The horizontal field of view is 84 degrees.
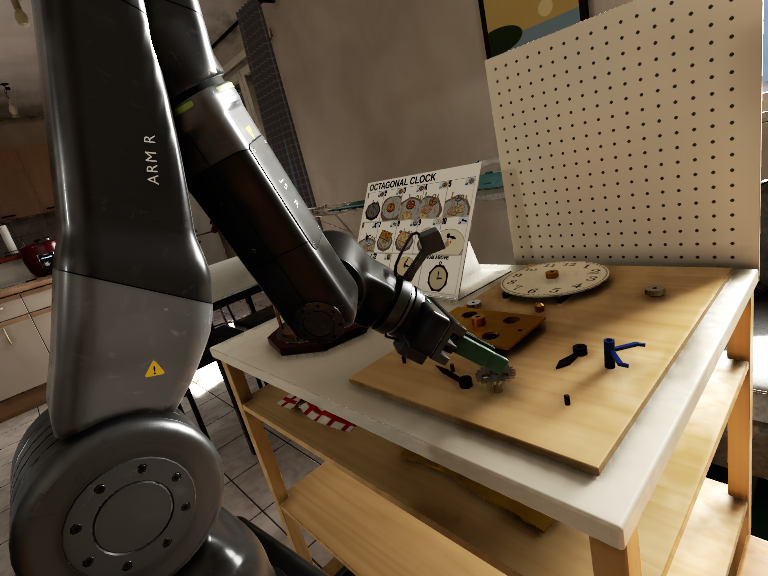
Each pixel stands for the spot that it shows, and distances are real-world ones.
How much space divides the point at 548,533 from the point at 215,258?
5.526 meters

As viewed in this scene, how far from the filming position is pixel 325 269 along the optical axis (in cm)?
36.7

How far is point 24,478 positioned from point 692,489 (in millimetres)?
674

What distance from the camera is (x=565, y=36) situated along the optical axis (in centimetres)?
80.3

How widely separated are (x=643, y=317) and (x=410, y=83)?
7.618ft

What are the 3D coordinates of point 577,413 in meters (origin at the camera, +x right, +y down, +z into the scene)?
(0.211, 0.137, 0.466)

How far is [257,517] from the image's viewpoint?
1.596 meters

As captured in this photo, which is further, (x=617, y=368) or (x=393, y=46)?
(x=393, y=46)

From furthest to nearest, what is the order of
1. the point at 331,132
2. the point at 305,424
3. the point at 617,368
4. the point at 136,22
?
the point at 331,132, the point at 305,424, the point at 617,368, the point at 136,22

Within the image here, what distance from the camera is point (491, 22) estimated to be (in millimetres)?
2073

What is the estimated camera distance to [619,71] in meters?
0.762

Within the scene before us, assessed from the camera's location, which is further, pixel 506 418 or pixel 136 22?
pixel 506 418

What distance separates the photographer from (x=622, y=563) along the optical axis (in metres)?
0.367

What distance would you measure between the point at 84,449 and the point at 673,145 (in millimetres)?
908

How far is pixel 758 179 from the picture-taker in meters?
0.681

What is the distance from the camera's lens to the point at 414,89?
2.558 meters

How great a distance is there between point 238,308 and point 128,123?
4.624 m

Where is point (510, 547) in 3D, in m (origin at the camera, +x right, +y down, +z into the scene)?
(0.153, 0.313, 0.515)

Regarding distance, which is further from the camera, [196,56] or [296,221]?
[296,221]

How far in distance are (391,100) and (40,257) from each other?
2.991m

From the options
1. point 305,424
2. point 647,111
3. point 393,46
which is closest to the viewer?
point 647,111

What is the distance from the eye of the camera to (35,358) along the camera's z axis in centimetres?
316.6

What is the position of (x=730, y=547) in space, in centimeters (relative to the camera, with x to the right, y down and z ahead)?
(61.0, 45.7, 75.2)
